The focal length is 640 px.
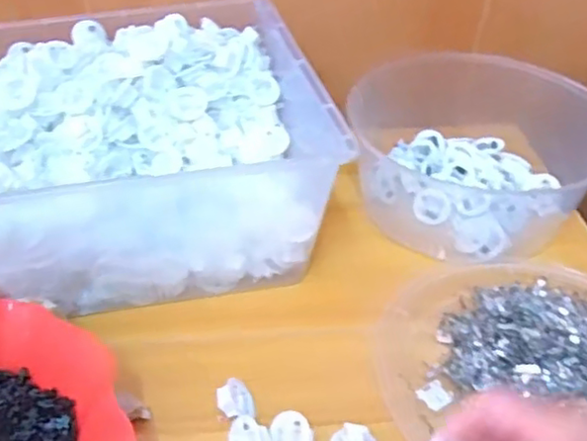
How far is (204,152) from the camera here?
1.843ft

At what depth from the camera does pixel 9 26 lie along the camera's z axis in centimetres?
56.5

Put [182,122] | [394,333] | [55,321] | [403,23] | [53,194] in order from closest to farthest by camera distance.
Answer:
[55,321] → [53,194] → [394,333] → [182,122] → [403,23]

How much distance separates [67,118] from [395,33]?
0.394 m

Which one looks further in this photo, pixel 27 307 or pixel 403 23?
pixel 403 23

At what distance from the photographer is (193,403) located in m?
0.448

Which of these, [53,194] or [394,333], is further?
[394,333]

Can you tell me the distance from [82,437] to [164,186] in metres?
0.205

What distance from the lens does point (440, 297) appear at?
541 mm

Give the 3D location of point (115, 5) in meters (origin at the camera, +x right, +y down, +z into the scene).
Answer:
(-0.173, -0.207, 0.608)

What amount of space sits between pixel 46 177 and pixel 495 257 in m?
0.383

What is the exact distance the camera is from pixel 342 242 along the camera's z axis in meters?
0.583

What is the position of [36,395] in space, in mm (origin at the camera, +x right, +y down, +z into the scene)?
(-176, 119, 415)

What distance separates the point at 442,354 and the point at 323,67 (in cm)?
38.7

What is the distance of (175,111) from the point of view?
0.559 metres

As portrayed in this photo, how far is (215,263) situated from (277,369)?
0.099 m

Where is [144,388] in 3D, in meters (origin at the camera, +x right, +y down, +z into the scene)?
(-0.108, 0.121, 0.449)

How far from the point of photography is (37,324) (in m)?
0.413

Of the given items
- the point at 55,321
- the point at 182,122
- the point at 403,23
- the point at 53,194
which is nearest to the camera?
the point at 55,321

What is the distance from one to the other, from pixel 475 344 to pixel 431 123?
434 mm

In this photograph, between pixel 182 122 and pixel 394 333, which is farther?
pixel 182 122

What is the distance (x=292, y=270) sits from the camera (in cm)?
53.6

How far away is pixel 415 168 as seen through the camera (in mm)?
639
